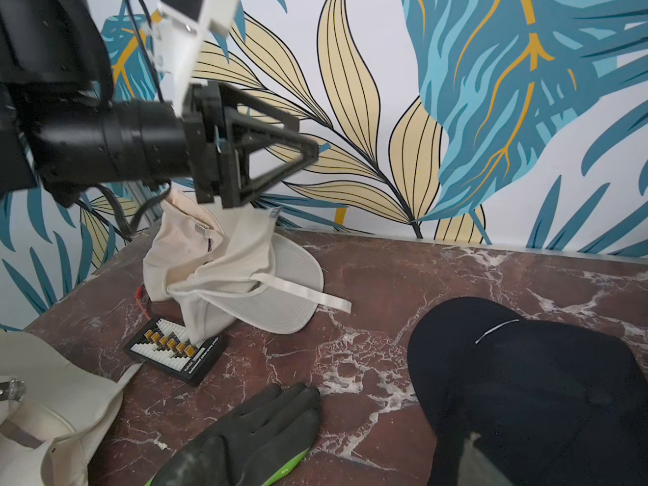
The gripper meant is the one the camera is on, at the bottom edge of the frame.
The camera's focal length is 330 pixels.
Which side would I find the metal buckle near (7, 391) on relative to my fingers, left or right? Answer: left
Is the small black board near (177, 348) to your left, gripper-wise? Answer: Yes
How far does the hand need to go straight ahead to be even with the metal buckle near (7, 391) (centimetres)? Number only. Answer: 18.6
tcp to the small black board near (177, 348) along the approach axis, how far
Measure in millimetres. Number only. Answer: 306
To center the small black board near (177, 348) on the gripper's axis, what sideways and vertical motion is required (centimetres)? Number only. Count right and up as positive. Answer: (-21.6, -20.2)
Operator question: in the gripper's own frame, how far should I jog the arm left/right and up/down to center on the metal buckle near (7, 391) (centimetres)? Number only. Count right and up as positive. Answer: (-33.1, -15.9)
